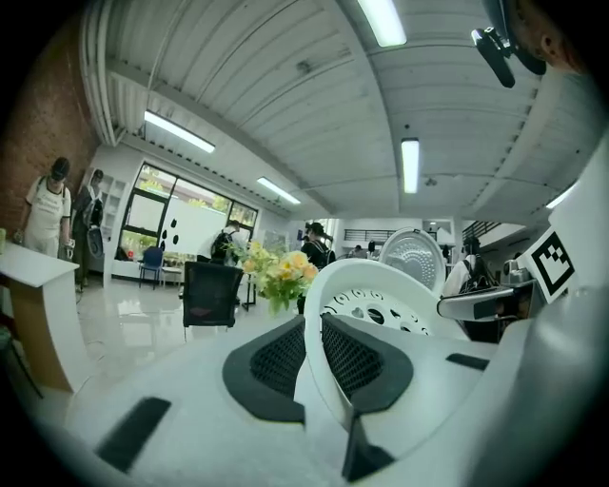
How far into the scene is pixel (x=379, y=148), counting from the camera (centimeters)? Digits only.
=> 176.7
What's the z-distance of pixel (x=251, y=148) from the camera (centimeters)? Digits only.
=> 197.5
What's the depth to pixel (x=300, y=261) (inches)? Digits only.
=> 10.7
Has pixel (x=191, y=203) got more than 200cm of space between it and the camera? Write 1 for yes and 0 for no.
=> 1
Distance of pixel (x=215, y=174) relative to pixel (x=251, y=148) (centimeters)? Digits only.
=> 184.8
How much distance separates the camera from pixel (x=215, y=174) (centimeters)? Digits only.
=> 307.2
